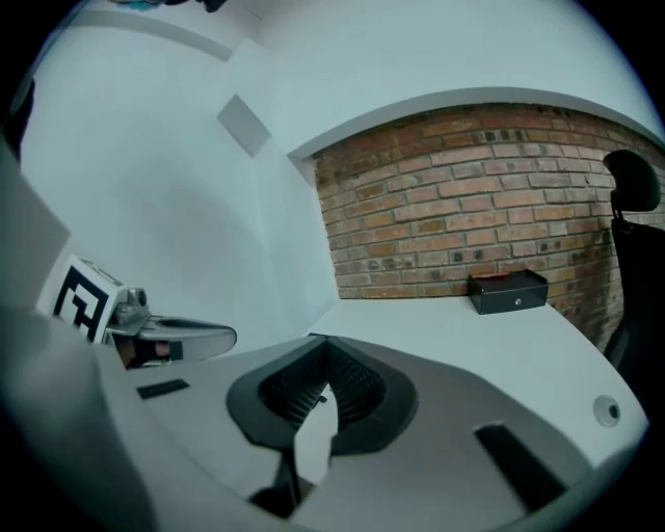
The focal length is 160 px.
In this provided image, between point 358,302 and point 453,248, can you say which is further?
point 358,302

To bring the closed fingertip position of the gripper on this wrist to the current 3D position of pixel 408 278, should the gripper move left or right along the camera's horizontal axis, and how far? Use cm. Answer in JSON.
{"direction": "right", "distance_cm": 30.7}

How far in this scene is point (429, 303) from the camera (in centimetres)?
50.0

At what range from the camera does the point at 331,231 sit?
690mm

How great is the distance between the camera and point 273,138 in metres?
0.50

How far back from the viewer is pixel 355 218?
626 millimetres

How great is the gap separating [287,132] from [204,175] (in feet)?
1.17

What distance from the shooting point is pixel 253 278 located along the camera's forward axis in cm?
55.0

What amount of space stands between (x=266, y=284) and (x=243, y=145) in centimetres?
59.4

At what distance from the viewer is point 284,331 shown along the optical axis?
0.63m

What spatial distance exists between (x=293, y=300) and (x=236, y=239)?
31.7 centimetres

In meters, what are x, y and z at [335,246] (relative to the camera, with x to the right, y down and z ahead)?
(0.017, -0.063, 0.697)

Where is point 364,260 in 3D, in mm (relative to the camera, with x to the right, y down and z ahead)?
(137, -2, 644)

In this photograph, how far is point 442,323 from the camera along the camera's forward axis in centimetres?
37.6

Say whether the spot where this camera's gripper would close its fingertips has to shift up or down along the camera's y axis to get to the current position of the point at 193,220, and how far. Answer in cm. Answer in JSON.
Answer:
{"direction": "up", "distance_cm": 17.6}

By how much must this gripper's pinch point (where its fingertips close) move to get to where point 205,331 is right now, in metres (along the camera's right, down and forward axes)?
(-0.121, 0.019, 0.019)

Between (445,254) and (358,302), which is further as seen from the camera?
(358,302)

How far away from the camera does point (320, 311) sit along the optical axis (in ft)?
2.07

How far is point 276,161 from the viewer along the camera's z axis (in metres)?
0.52

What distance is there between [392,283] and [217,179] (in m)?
0.77

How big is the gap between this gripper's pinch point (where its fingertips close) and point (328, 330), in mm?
418

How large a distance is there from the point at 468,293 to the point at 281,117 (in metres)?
1.01

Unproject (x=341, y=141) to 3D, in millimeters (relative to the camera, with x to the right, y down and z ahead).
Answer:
(43, -509, 577)

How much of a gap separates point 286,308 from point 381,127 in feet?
2.74
